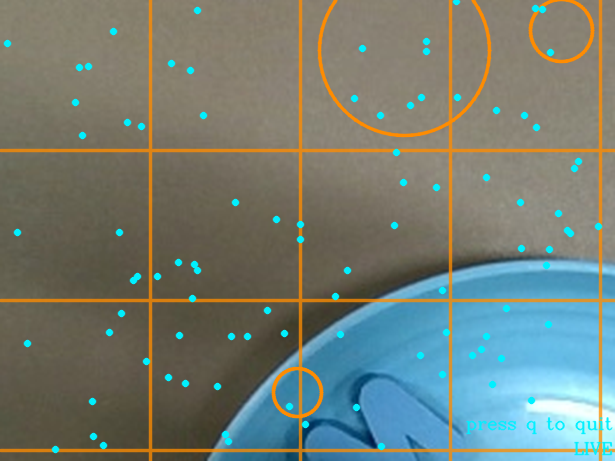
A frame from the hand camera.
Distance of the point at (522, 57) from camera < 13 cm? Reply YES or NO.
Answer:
NO.
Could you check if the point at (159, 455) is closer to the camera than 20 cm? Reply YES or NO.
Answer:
NO.
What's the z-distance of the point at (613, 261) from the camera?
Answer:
Estimated at 23.9 cm.
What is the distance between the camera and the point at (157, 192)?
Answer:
The point at (157, 192) sits about 25.3 cm away.
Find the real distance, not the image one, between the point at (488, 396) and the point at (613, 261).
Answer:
It's about 5.1 cm.
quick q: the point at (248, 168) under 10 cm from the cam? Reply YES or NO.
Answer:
NO.
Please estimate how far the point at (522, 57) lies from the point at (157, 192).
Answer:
10.4 cm
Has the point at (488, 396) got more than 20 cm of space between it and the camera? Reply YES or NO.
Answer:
YES.
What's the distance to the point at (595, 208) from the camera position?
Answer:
About 24.0 cm from the camera.
